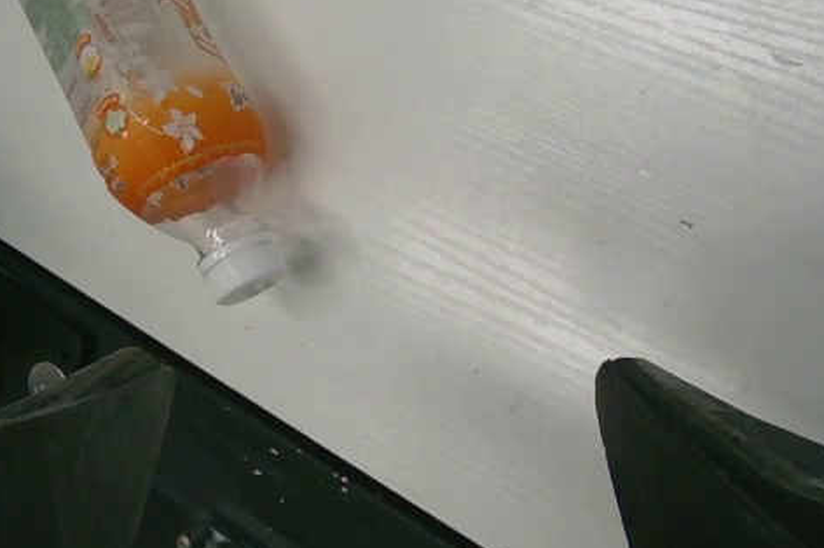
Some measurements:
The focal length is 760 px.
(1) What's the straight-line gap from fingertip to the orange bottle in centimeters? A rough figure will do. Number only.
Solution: 17
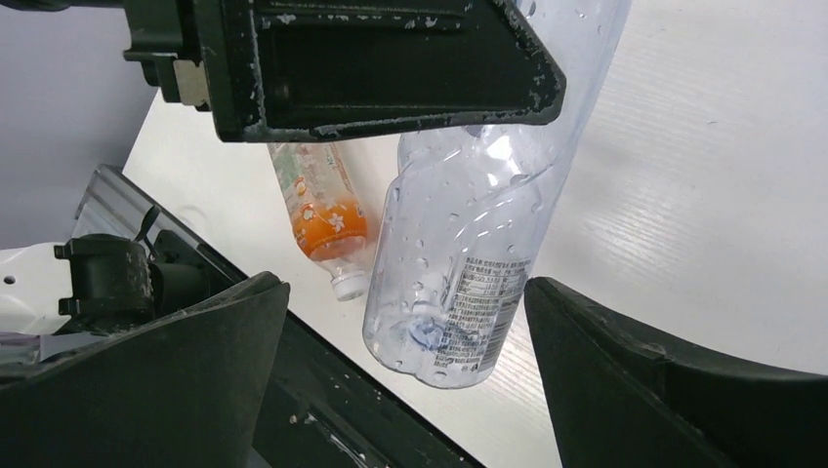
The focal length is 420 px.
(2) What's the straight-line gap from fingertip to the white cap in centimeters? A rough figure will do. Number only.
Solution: 21
